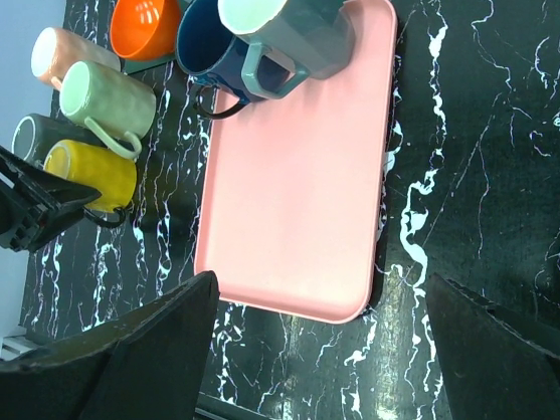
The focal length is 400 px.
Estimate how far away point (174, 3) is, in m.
0.48
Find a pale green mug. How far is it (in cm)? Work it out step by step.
Pixel: (106, 102)
Endpoints: (93, 132), (122, 73)
Size in the image = √((122 − 93)² + (132 − 73)²) = 66 px
Actual size ≈ 8.8 cm
Distance = focal length × actual size ÷ size in the image = 400 × 8.8 ÷ 66 = 53.3 cm
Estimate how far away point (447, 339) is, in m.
0.12
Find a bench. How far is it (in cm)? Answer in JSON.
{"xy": [503, 185], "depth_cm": 29.9}
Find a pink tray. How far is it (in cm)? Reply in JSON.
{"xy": [302, 165], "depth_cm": 39.8}
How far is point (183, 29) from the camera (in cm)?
39.2
